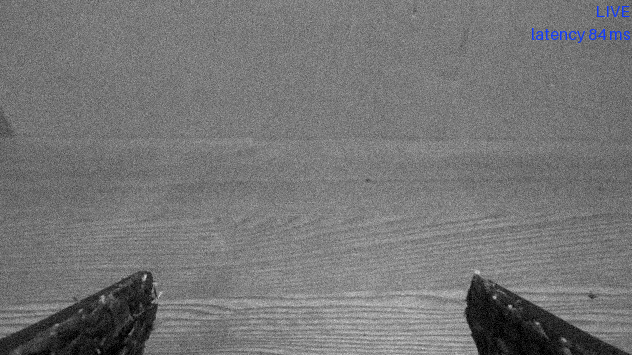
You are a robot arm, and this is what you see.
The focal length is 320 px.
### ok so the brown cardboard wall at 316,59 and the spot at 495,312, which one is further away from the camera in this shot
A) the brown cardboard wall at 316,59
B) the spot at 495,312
A

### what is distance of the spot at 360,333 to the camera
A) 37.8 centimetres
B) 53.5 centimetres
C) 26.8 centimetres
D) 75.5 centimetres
C

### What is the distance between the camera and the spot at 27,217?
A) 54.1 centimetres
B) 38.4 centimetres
B

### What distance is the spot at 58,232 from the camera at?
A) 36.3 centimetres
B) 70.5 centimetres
A

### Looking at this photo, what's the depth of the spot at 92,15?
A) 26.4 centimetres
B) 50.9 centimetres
B

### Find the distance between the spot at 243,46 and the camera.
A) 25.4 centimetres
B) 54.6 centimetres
B

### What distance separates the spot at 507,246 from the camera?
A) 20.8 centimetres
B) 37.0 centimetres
B

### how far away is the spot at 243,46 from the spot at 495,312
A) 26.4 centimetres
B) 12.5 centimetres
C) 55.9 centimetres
C

